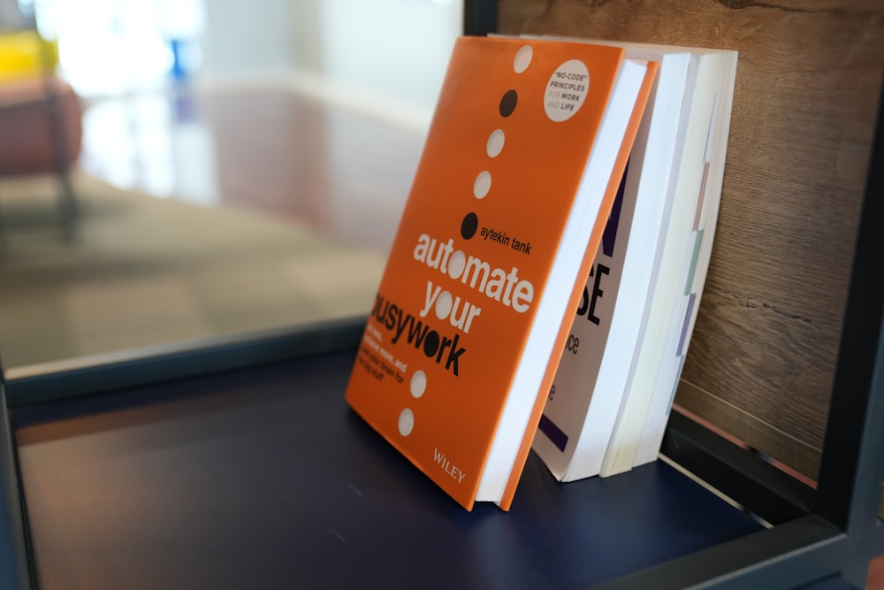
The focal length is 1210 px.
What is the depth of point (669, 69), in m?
0.57
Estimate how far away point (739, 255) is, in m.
0.61
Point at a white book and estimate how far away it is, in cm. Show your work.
Position in the image: (613, 288)
Edges: (564, 479), (677, 55)
Span in pixels = sqrt((677 - 564)^2 + (479 - 55)^2) = 439 px
Real span: about 22.1 cm
Depth = focal length * real span / span in pixels = 1210 * 22.1 / 439 = 60.9 cm
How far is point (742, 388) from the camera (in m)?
0.62
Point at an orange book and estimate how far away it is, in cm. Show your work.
Position in the image: (494, 256)
Edges: (427, 472), (561, 44)
Span in pixels = sqrt((561 - 427)^2 + (472 - 44)^2) = 448 px
Real span: about 22.5 cm
Depth = focal length * real span / span in pixels = 1210 * 22.5 / 448 = 60.8 cm
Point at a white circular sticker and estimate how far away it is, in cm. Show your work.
Position in the image: (566, 90)
Edges: (553, 120), (579, 60)
Span in pixels = sqrt((579 - 553)^2 + (120 - 60)^2) = 65 px
Real span: about 3.2 cm
Depth = focal length * real span / span in pixels = 1210 * 3.2 / 65 = 59.6 cm
